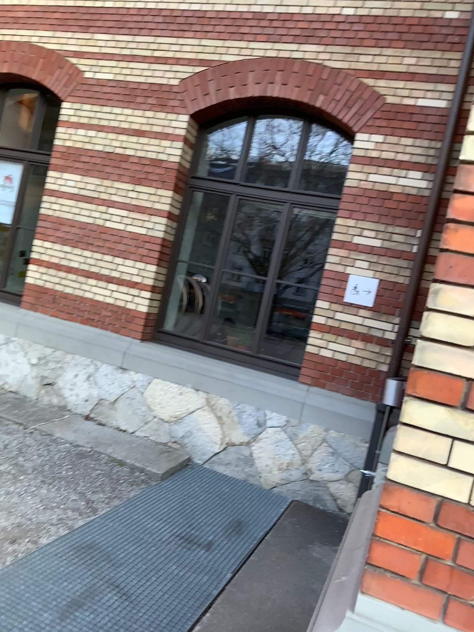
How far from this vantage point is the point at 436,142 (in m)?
4.58

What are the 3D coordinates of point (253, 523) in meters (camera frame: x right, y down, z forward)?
(0.12, 1.54, 3.97)

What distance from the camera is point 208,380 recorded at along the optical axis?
4966 mm

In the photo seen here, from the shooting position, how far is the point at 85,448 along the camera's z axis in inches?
182

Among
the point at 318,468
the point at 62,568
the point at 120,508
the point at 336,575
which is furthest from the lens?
the point at 318,468

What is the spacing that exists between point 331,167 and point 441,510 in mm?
4108

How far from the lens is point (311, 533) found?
3925 mm

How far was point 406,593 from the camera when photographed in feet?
4.14

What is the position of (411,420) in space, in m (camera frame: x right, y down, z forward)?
(0.40, 0.24, 1.24)

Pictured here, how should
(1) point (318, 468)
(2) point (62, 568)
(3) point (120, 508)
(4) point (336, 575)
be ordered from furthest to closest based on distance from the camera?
(1) point (318, 468)
(3) point (120, 508)
(2) point (62, 568)
(4) point (336, 575)

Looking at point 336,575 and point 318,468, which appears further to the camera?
point 318,468

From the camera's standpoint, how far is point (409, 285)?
4.60m

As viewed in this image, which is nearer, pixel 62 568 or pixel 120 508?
pixel 62 568

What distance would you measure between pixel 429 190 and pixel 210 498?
3.15 m

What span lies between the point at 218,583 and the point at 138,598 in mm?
508

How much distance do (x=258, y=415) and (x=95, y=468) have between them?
150 centimetres

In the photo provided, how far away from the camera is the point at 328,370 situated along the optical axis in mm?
4820

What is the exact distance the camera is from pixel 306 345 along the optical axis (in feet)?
16.0

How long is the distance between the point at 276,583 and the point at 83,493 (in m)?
1.55

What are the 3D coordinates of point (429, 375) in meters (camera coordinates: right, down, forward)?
(0.46, 0.14, 1.27)

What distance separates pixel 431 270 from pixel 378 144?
123 centimetres

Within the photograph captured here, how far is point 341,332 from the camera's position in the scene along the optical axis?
480 cm
